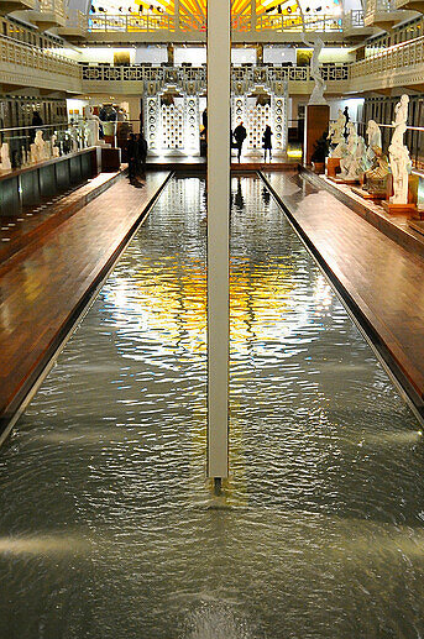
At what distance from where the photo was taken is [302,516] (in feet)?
17.2

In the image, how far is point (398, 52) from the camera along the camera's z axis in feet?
103

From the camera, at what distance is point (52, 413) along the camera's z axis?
7156mm

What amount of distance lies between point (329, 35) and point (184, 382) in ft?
150

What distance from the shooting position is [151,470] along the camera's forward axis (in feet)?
19.5

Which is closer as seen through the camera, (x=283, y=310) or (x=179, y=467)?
(x=179, y=467)

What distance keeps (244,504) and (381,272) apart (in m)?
8.33

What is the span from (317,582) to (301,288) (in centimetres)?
804

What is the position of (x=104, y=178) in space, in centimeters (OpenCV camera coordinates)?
(-379, -492, 3197)

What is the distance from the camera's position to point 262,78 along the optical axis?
43.6 meters

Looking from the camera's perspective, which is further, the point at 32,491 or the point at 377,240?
the point at 377,240

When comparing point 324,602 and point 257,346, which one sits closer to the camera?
point 324,602

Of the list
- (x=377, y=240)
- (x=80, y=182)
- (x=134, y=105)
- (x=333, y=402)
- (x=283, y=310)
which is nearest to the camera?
(x=333, y=402)

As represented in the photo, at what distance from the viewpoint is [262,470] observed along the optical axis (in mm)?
5971

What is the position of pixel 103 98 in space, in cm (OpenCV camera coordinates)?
(-550, -1111, 4620)

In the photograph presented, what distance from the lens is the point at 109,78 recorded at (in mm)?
44709

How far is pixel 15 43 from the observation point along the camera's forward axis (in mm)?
27960

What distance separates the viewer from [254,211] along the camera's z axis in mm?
20995

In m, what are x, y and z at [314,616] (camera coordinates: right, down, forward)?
(0.48, 1.40, 4.14)

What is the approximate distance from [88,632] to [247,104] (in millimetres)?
41442

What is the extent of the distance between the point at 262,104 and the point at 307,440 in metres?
38.3

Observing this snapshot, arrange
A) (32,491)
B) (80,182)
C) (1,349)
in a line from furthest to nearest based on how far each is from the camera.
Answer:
(80,182)
(1,349)
(32,491)

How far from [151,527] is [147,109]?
39599 mm
